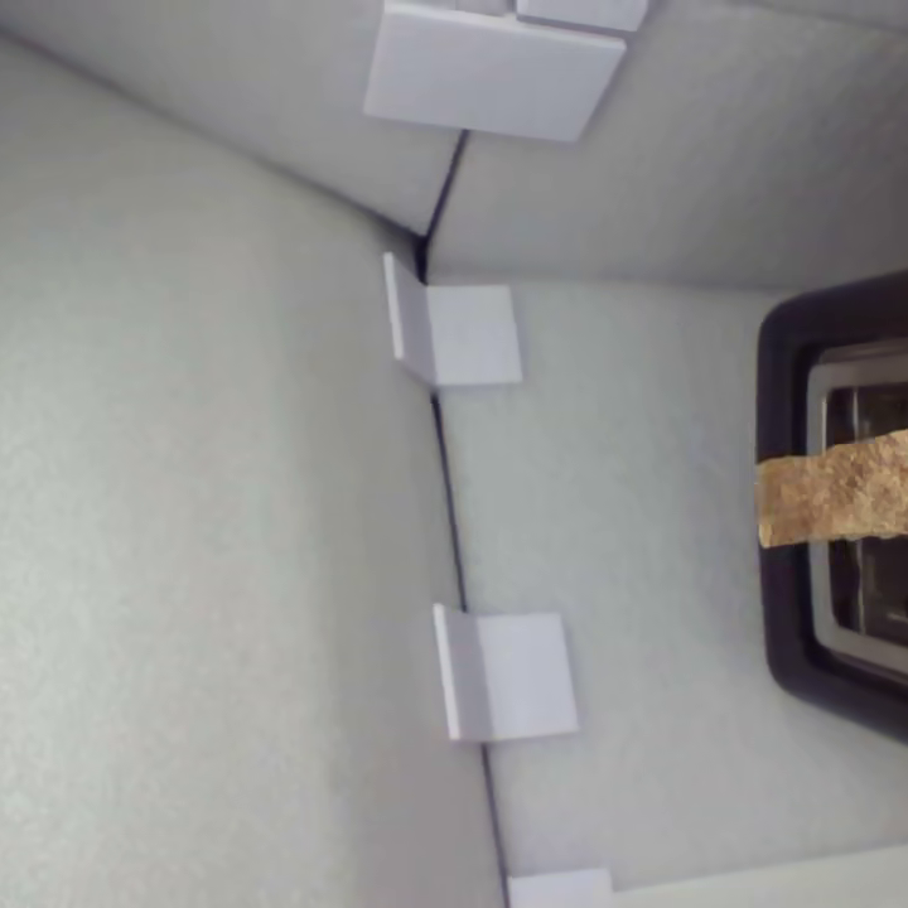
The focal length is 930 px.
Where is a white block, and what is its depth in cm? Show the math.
Position in the image: (492, 73)
Endpoints: (374, 57), (606, 89)
Span in the image = √((606 − 374)² + (89 − 57)²) = 234 px
True span ≈ 13.4 cm
Distance = focal length × true span / span in the image = 930 × 13.4 / 234 = 53.3 cm
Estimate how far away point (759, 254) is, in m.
0.727
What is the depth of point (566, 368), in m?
0.710
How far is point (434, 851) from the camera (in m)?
0.494
